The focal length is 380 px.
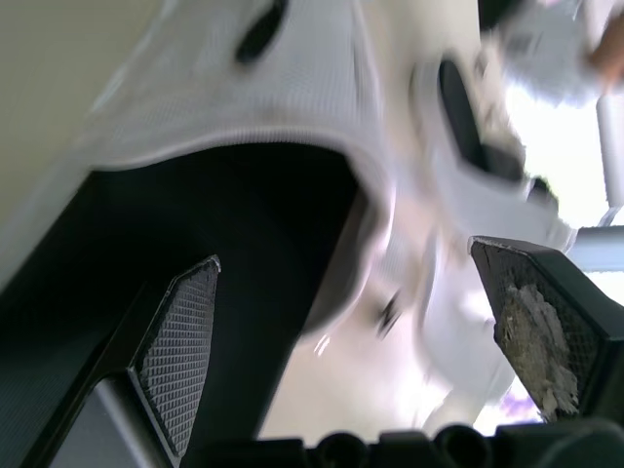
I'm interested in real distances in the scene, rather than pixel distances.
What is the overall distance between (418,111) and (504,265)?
0.790ft

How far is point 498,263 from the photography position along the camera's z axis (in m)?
0.089

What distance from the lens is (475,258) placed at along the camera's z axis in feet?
0.341

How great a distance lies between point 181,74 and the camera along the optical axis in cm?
10.1

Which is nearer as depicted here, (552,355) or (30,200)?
(552,355)

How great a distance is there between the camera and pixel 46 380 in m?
0.094

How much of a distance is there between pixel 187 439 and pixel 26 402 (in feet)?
0.155

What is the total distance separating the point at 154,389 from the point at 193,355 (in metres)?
0.020

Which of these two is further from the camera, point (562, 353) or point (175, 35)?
point (175, 35)

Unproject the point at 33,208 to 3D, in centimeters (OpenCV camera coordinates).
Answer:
(-7.2, -0.8, 9.6)

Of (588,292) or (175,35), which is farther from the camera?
(175,35)

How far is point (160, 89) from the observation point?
100 mm

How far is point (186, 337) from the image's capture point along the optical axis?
80 millimetres

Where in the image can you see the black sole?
(196,223)

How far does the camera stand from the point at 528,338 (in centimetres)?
7.6

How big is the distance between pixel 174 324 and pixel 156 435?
0.064 ft

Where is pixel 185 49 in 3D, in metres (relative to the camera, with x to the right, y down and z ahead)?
(-0.036, -0.054, 0.105)

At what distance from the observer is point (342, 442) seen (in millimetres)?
57
